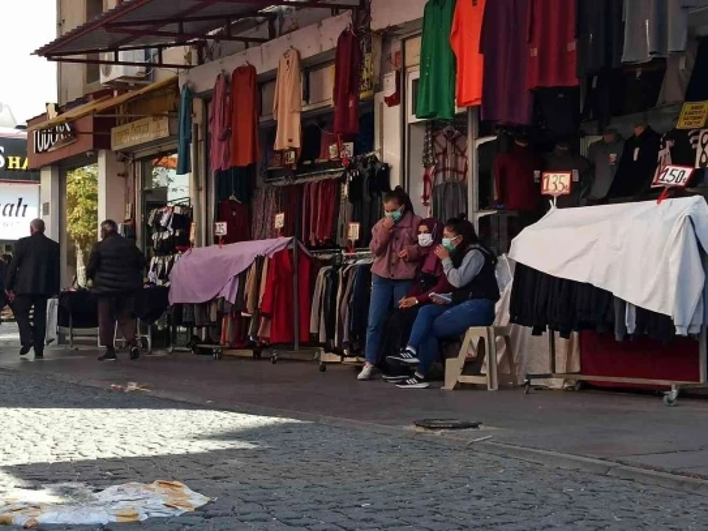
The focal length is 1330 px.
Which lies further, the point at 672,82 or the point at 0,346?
the point at 0,346

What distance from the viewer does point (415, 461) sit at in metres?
7.94

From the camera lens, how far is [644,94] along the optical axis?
13448 mm

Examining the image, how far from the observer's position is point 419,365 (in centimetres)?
1305

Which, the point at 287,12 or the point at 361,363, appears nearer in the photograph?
the point at 361,363

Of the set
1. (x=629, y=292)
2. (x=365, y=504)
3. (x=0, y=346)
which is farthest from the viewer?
(x=0, y=346)

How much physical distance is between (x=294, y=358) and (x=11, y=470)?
10.3 meters

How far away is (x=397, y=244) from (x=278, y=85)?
4.88 metres

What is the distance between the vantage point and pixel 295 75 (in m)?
17.7

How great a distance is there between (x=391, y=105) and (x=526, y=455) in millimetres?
8396

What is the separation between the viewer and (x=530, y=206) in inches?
557

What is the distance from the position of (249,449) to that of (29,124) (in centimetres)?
2164

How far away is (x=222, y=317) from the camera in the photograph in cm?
1767

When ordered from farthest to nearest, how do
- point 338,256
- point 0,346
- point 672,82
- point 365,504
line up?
point 0,346 → point 338,256 → point 672,82 → point 365,504

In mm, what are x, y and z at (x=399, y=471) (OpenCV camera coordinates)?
(257, 1159, 7499)

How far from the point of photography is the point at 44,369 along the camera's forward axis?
54.0 feet

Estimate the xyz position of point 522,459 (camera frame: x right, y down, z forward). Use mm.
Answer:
(1019, 1177, 8090)

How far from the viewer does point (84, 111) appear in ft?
77.0

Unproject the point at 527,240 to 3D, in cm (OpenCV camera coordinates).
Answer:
(157, -22, 1208)

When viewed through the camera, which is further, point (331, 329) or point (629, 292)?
point (331, 329)

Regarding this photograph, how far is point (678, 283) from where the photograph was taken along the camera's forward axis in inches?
416

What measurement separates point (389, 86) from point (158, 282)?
596 cm

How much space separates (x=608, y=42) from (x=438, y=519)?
7.64 meters
